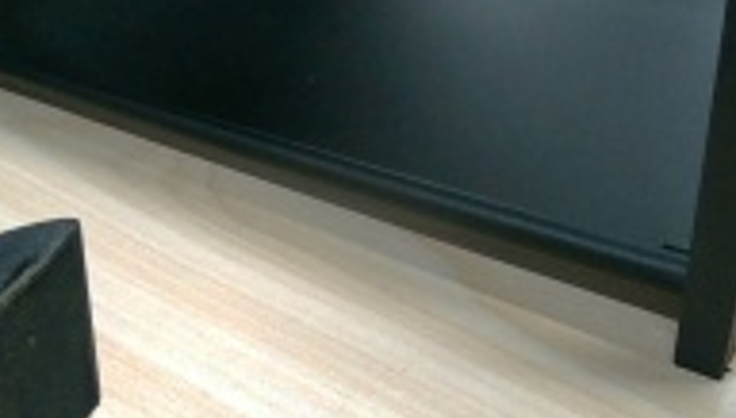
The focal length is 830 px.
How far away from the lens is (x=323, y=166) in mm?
297

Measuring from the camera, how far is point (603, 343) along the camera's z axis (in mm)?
230

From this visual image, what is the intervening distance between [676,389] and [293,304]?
0.369 feet

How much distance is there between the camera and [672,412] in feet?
0.677

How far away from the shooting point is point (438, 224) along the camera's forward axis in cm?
27.0

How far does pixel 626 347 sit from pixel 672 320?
23 mm

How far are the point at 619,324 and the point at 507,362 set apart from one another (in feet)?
0.119

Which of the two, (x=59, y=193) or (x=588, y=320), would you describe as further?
(x=59, y=193)

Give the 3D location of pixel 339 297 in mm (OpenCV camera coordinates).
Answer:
(-9, 27, 256)

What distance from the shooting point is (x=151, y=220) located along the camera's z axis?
1.006 feet

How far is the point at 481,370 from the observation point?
0.225 m

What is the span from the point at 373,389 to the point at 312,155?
4.25 inches

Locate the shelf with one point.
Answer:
[385,63]

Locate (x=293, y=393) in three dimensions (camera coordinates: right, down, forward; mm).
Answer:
(-20, 50, 228)

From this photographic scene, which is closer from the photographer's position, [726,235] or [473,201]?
[726,235]

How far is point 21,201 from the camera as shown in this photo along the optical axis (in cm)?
33.0

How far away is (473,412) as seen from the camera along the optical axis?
8.41 inches

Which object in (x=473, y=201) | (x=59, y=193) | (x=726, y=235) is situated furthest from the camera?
(x=59, y=193)
